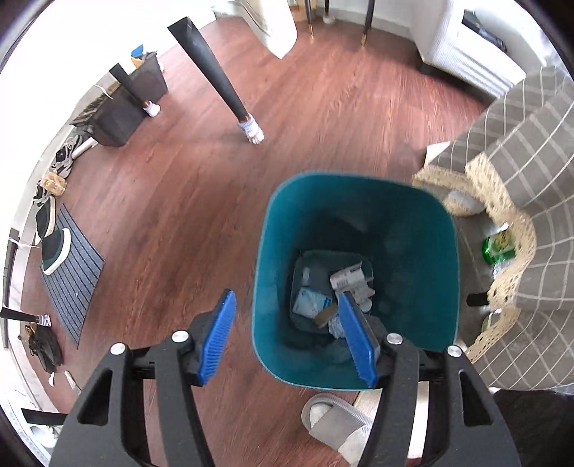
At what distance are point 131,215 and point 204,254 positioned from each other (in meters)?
0.308

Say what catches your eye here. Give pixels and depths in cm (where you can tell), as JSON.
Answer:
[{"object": "grey slipper", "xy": [333, 423], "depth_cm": 33.7}, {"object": "teal trash bin", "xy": [265, 251], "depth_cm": 23.1}, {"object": "striped mat", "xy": [72, 266]}, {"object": "grey checked cloth", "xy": [520, 179]}]

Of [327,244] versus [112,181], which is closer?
[327,244]

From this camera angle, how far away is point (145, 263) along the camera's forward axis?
52.2 cm

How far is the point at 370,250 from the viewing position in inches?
17.44

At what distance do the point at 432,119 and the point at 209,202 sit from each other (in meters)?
0.834

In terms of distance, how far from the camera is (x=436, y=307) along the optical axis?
219 millimetres

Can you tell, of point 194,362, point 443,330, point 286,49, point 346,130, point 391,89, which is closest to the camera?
point 194,362

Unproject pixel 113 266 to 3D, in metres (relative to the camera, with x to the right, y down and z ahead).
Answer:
(-0.532, 0.088, 0.526)

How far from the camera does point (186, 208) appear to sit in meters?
0.557

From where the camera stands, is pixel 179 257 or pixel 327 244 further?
pixel 179 257

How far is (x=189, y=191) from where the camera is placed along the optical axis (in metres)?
0.571

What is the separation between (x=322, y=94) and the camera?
0.651 m

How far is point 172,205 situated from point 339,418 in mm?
682

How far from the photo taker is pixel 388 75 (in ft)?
2.242

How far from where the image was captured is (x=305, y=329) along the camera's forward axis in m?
0.443

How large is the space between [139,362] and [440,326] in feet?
0.931

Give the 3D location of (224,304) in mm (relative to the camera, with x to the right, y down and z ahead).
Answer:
(-30, 32, 102)
